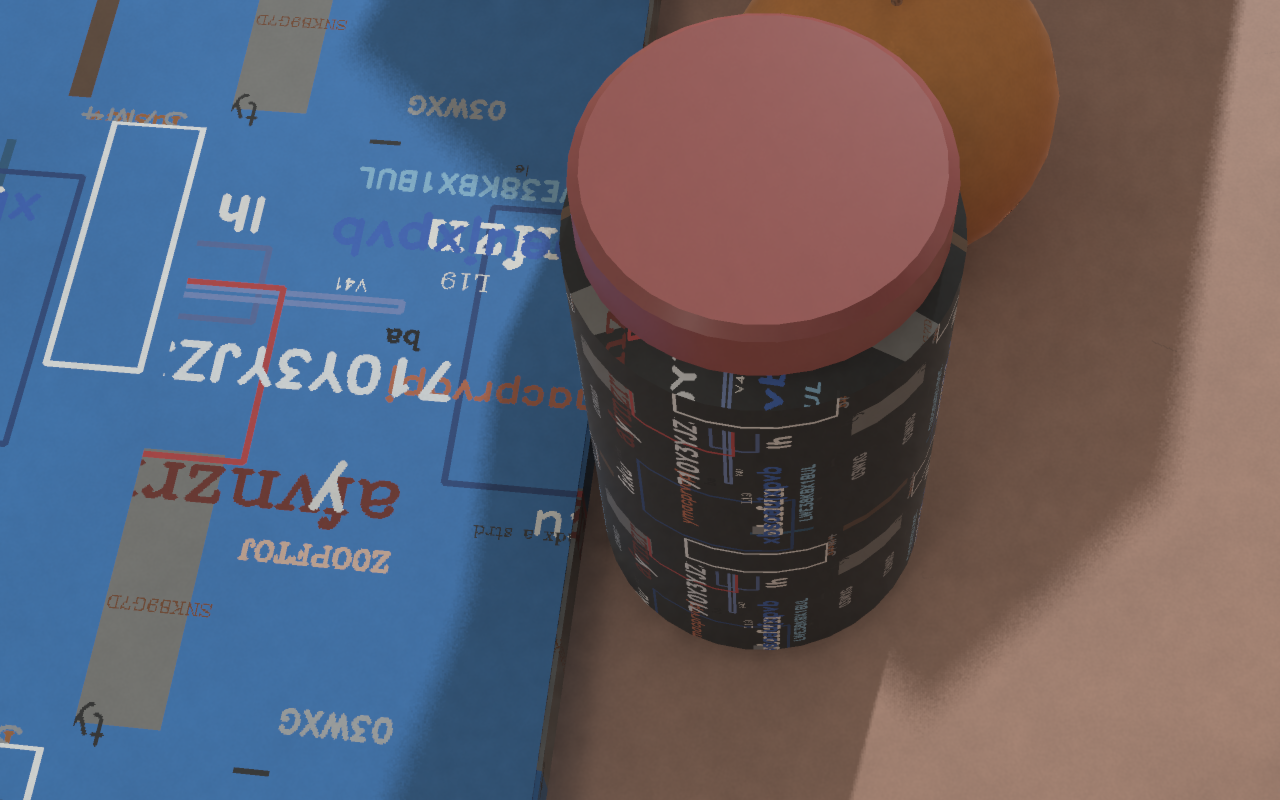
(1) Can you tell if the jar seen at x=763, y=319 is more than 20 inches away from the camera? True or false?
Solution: false
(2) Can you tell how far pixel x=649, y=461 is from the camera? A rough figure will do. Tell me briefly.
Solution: Maybe 14 inches.
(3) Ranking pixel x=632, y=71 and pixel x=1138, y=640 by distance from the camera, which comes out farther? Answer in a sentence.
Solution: I'd go with pixel x=1138, y=640.
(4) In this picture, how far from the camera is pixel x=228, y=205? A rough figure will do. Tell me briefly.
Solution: Around 19 inches.
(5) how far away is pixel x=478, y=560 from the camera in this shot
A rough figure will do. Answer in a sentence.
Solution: It's about 17 inches away.
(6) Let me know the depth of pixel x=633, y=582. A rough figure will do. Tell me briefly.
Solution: 17 inches.
